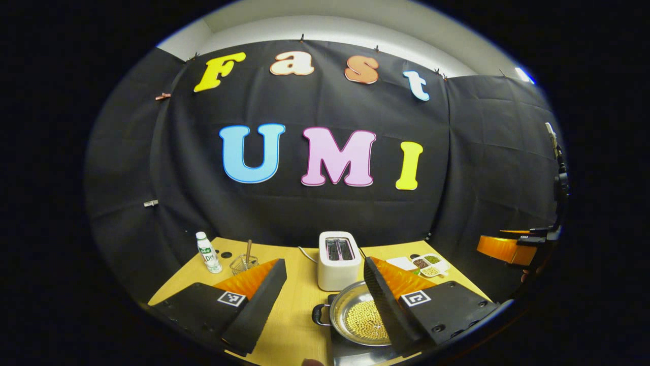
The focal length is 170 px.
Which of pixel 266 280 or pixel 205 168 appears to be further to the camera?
pixel 205 168

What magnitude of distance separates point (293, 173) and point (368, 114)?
52.1 centimetres

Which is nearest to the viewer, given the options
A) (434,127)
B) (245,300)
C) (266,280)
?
(245,300)

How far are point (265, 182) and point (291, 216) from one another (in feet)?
0.766

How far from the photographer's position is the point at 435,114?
79.1 centimetres

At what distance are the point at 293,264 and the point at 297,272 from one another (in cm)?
6.1

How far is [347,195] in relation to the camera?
825 millimetres

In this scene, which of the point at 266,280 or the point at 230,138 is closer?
the point at 266,280

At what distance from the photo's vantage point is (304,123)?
729mm

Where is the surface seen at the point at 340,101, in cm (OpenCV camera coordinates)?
(8.5, -48.6, 72.4)

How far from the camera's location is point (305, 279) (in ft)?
1.637

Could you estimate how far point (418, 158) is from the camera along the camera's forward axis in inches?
32.39

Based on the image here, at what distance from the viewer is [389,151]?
31.63 inches

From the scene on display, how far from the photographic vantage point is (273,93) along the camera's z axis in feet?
2.206

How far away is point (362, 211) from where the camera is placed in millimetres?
851

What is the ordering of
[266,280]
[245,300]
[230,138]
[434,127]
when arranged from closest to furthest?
[245,300]
[266,280]
[230,138]
[434,127]

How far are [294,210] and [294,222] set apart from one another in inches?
3.18

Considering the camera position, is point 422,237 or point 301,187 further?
point 422,237

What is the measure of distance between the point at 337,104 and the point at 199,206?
38.41 inches

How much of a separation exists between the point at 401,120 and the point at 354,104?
11.45 inches

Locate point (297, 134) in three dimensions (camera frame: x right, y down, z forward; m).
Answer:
(-0.127, -0.278, 0.735)

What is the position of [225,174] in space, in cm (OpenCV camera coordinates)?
(-50.3, -6.9, 71.4)

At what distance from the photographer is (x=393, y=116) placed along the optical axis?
0.769 meters
